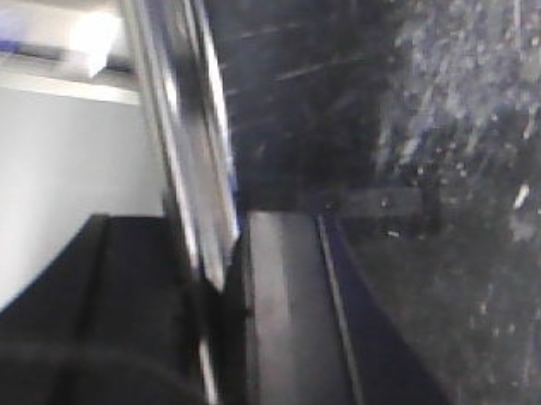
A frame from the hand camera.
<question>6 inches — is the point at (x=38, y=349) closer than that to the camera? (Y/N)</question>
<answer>Y</answer>
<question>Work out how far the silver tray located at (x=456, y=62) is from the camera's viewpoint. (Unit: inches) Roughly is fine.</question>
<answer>Depth: 7 inches.</answer>
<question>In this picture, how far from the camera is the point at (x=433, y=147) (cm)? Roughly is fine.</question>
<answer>17 centimetres from the camera.</answer>
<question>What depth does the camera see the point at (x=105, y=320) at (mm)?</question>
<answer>Depth: 91 millimetres.</answer>
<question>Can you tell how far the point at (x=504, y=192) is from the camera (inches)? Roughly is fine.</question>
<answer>I'd say 7 inches.</answer>
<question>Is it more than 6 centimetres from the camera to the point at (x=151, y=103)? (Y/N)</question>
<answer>Y</answer>
